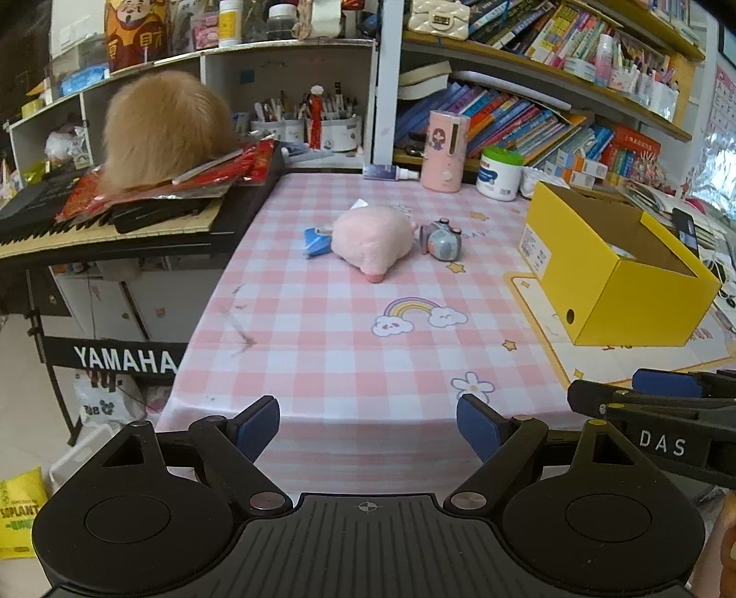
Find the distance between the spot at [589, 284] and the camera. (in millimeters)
319 mm.
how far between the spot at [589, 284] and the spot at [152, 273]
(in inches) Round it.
44 in.
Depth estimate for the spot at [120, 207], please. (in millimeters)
440 mm.
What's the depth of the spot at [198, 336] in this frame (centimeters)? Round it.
32 cm.
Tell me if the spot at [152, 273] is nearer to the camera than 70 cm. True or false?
False.
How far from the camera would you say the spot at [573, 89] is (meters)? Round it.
0.65 m.
